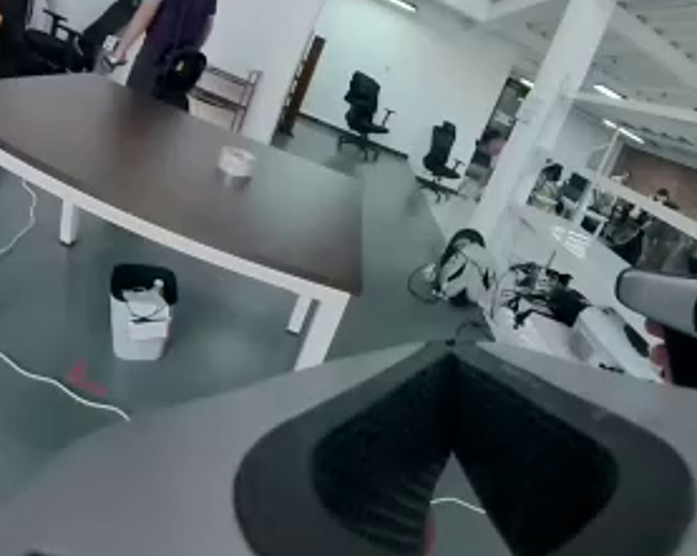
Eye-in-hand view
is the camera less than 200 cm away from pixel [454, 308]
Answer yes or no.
no
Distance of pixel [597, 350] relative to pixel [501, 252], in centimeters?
136.5 cm
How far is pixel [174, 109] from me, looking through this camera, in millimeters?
1458 mm
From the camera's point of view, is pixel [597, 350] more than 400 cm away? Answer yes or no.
no
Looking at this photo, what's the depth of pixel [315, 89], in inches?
233.3 in
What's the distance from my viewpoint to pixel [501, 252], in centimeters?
294.9 cm
